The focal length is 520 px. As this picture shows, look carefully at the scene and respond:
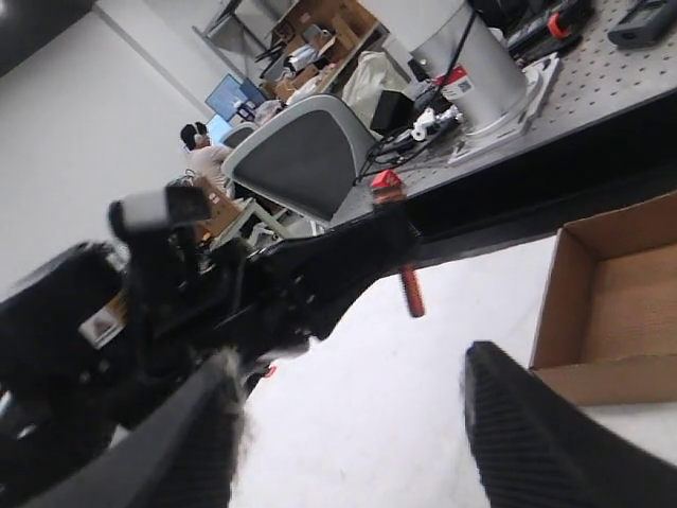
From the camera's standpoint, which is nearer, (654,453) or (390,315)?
(654,453)

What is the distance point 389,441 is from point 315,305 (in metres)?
0.265

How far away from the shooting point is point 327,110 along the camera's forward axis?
115.4 cm

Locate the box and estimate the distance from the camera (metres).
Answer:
(615, 307), 0.427 metres

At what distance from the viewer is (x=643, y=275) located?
1.402 feet

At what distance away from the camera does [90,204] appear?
11.502 feet

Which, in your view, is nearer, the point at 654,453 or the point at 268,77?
the point at 654,453

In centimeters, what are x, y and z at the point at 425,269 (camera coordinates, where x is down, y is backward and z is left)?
(2.1, -70.5, -11.8)

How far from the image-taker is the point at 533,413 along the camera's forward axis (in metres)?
0.087

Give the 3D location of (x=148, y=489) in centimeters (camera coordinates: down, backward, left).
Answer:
(3.2, -7.3, 2.6)

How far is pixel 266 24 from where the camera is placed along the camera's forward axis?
376.7 centimetres

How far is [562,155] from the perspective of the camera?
56.4 centimetres

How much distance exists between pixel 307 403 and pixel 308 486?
129mm

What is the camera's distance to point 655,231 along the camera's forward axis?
0.422m

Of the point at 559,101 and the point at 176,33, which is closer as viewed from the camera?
the point at 559,101

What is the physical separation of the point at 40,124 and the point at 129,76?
0.668m

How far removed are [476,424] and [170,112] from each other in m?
4.003

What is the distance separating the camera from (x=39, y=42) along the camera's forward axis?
3.419 metres
